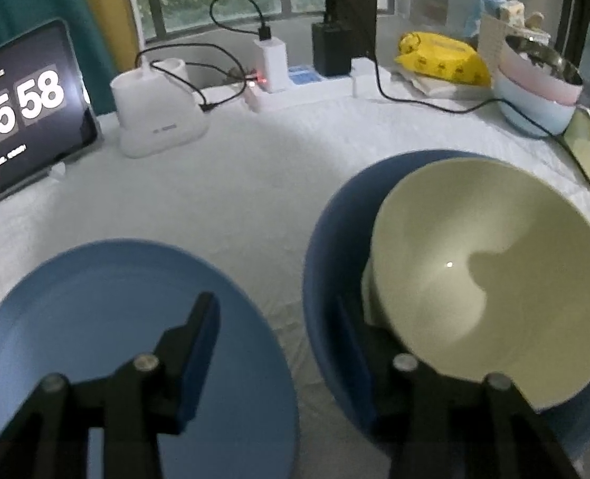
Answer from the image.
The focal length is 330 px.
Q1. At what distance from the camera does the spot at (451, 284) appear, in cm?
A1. 16.1

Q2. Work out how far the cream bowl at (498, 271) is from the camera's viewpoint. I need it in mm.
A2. 153

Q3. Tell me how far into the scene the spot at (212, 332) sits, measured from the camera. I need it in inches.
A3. 4.2

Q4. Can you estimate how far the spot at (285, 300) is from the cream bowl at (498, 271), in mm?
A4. 130

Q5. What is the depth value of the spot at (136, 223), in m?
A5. 0.246

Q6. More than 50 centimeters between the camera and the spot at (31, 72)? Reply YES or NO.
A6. NO

